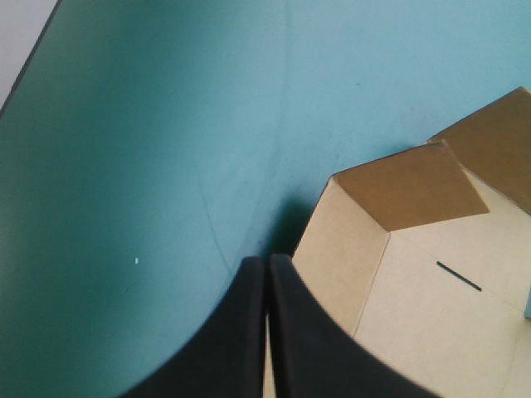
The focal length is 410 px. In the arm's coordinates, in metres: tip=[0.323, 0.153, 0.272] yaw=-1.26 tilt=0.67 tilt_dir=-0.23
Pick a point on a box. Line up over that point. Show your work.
Box: at (398, 186)
Spot straight below the gripper: (161, 274)
Offset right in the image ~ 0.170 m
Offset up in the image ~ 0.061 m
Image right, in the arm's axes = (cos(yaw), sin(yaw)) = (cos(-1.26), sin(-1.26)) = (0.306, -0.952)
Image up, in the arm's axes = (-sin(yaw), cos(yaw)) = (0.952, 0.306)
Move = offset right * image right + offset up * image up = 0.170 * (0.306, -0.952) + 0.061 * (0.952, 0.306) = (0.110, -0.143) m
Target = tip + move = (0.323, 0.153) + (0.110, -0.143) = (0.433, 0.010) m
Length of the move = sqrt(0.110**2 + (-0.143)**2) = 0.180 m
Lined up already (within 0.02 m)? 0.180 >= 0.02, so no
